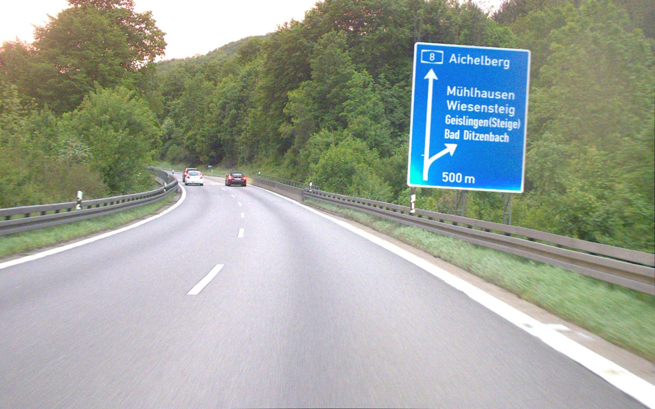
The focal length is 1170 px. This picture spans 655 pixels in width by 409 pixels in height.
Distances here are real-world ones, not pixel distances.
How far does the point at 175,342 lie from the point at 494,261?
10303 mm

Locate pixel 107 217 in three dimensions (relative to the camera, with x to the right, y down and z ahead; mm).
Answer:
(-7408, 575, 39692)

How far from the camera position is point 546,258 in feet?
64.0

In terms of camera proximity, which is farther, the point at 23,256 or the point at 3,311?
the point at 23,256

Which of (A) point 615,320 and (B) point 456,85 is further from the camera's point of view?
(B) point 456,85

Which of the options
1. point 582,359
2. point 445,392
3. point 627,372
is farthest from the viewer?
point 582,359

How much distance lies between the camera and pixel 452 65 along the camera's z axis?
44.9m

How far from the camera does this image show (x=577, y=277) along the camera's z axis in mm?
16029

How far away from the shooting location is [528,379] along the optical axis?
9456mm

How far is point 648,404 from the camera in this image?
8.36 metres

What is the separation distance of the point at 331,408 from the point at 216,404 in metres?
0.83

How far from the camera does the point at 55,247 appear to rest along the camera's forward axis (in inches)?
1092

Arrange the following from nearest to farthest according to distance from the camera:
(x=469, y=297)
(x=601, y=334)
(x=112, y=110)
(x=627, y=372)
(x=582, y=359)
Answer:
(x=627, y=372), (x=582, y=359), (x=601, y=334), (x=469, y=297), (x=112, y=110)

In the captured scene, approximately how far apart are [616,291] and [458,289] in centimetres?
395

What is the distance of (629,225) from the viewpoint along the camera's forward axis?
36.2m

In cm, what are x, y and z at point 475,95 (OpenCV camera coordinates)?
(579, -400, 4496)

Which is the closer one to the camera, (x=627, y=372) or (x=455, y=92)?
(x=627, y=372)

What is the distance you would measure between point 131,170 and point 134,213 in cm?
2583

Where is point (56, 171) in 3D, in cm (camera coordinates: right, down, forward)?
(-1043, -112, 4526)

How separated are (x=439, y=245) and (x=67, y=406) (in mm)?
20416

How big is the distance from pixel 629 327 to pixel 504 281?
7453 millimetres

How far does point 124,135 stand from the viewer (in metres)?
59.0

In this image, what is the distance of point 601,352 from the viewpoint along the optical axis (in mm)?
11102
